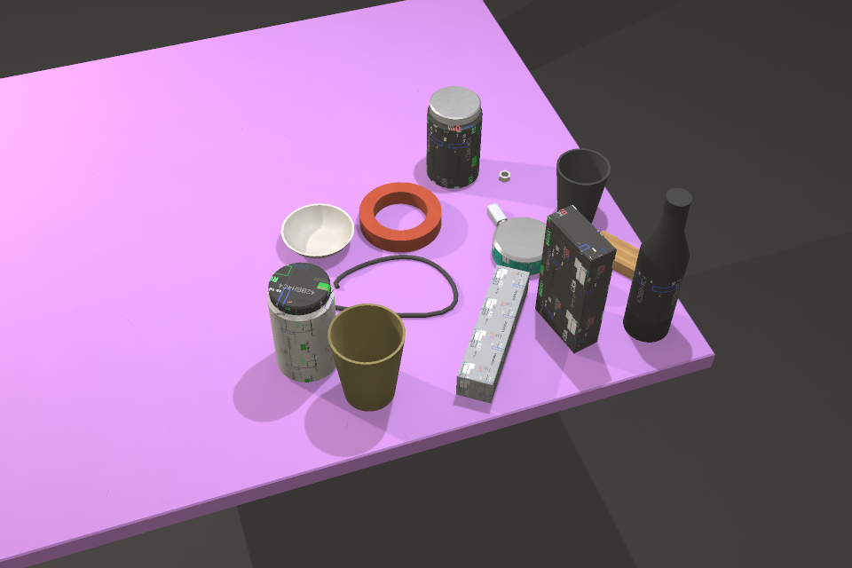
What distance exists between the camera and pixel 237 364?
53.32 inches

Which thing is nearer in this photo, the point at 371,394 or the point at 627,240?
the point at 371,394

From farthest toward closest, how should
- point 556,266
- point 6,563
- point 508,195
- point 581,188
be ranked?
point 508,195, point 581,188, point 556,266, point 6,563

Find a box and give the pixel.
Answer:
(574, 278)

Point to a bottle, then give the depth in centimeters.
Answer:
(659,272), 128.3 centimeters

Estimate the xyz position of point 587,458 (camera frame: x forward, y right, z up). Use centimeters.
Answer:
(219.2, 33.0, -35.5)

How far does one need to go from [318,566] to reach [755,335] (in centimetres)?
109.7

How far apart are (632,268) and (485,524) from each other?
2.725 ft

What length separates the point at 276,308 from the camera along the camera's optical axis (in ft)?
4.090

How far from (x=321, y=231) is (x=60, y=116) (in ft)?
1.595

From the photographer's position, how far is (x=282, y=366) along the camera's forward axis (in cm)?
132.6

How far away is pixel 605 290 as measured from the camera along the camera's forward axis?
1303mm

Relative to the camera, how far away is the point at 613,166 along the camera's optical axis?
2768mm

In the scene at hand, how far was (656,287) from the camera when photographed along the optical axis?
51.35 inches

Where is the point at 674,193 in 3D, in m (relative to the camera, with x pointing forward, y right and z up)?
(1.233, 0.284, 0.104)

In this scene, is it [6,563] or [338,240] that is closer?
[6,563]

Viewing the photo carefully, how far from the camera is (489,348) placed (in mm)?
1325

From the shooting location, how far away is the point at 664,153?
9.189 ft

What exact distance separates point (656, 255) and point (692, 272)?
1304 millimetres
